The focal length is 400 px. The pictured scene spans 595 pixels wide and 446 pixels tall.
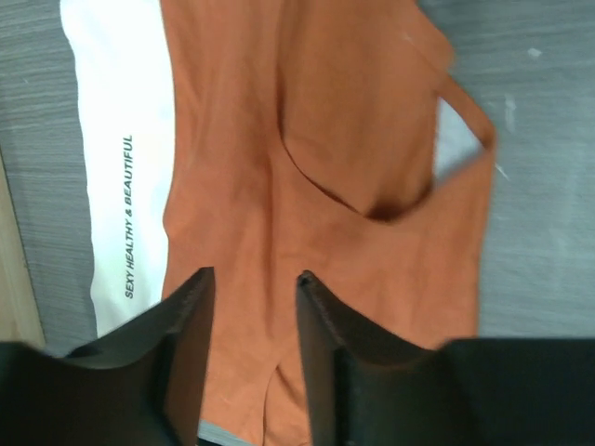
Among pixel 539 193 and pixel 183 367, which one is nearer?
pixel 183 367

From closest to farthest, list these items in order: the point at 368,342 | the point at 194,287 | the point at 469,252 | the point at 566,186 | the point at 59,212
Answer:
1. the point at 368,342
2. the point at 194,287
3. the point at 566,186
4. the point at 469,252
5. the point at 59,212

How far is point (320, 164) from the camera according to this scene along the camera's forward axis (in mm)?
217

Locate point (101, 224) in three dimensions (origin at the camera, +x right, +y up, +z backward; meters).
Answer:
(-0.145, -0.001, -0.286)

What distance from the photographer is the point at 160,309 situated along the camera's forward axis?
0.099 m

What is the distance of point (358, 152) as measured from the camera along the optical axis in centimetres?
21.0

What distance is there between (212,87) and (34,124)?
0.494 feet

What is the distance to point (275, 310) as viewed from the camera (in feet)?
0.861

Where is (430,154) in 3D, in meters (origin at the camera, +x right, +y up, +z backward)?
(0.064, 0.033, -0.201)

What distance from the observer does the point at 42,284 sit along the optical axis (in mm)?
333

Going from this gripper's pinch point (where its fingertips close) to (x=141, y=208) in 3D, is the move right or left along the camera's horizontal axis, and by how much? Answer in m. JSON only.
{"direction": "left", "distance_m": 0.091}

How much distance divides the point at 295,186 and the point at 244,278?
76 mm

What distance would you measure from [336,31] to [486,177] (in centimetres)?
9.9

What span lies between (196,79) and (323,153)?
8.5 cm

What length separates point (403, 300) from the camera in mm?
232

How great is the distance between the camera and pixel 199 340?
112 mm

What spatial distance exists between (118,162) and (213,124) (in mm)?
80

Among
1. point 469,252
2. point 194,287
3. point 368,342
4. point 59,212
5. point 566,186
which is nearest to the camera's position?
point 368,342

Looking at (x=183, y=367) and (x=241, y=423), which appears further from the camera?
(x=241, y=423)

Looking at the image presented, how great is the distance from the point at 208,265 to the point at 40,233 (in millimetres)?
158

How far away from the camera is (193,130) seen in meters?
0.236

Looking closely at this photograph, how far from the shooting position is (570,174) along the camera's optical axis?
7.40 inches

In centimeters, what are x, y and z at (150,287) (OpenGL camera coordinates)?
(-11.1, -4.8, -29.2)

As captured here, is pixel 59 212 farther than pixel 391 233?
Yes

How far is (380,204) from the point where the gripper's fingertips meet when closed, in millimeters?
94

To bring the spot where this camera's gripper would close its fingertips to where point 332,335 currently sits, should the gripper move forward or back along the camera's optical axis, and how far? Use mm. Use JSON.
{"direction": "back", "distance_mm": 64}

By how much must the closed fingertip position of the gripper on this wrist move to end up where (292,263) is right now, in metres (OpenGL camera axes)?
(0.013, -0.005, -0.098)
